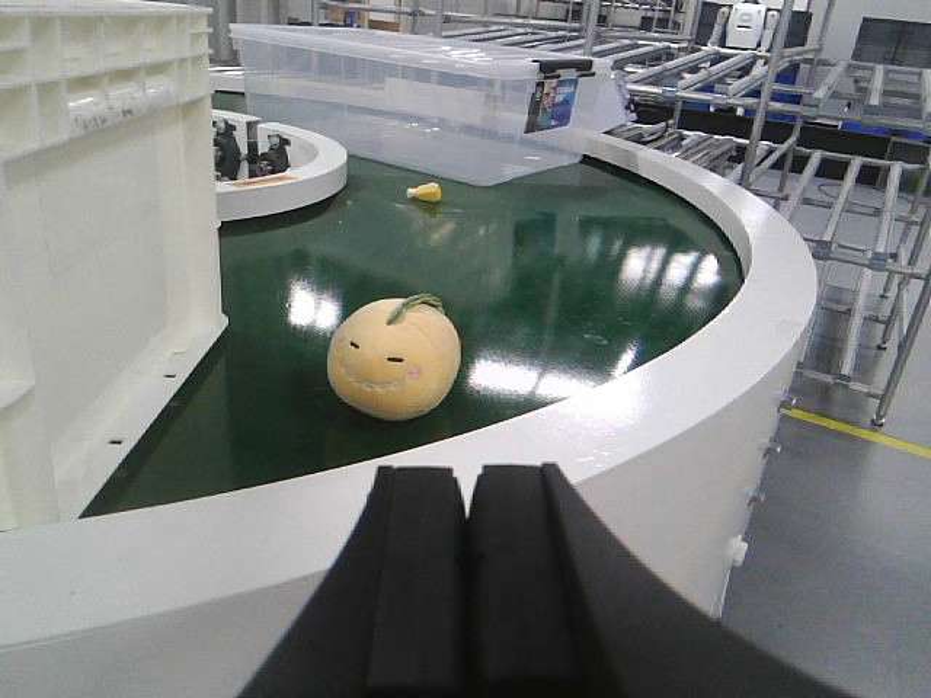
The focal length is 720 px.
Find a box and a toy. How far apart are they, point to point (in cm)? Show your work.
Box: pixel (470, 112), depth ≈ 106.5 cm
Toy: pixel (396, 352), depth ≈ 42.0 cm
Offset in the image plane ≈ 33.7 cm
Depth offset = 106.5 − 42.0 = 64.5 cm
Total distance = √(offset in the image plane² + depth offset²) = √(33.7² + 64.5²) = 72.8 cm
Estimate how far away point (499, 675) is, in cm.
7.4
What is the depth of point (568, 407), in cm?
40.8
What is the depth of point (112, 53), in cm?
34.1
